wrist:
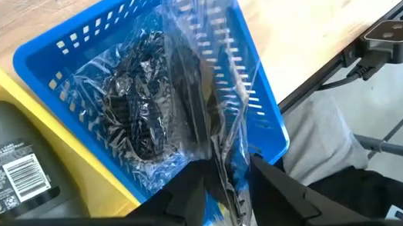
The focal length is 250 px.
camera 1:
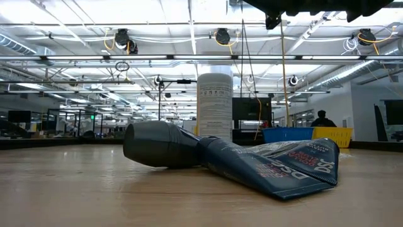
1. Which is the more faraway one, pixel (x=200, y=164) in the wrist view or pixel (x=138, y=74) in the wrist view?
pixel (x=138, y=74) in the wrist view
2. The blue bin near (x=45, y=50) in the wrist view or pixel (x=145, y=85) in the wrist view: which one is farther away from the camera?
pixel (x=145, y=85) in the wrist view
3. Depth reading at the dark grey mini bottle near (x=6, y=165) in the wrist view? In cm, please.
12.6
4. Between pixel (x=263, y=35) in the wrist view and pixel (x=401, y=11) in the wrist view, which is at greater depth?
pixel (x=401, y=11) in the wrist view
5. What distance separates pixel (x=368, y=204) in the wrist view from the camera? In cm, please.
56.9
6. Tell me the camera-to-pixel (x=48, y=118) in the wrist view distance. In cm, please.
10.6
